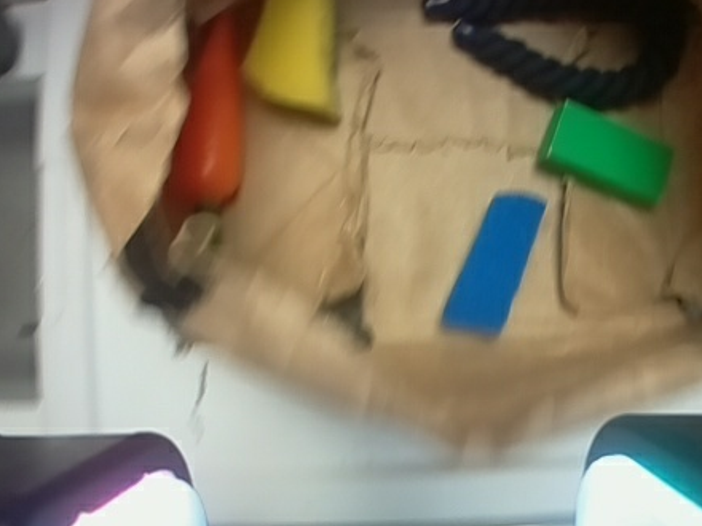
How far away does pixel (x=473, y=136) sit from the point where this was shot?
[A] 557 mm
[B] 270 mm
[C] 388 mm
B

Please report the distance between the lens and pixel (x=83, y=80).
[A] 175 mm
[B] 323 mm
A

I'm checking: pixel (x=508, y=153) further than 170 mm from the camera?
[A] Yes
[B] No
A

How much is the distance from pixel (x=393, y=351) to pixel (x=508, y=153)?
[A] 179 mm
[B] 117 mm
B

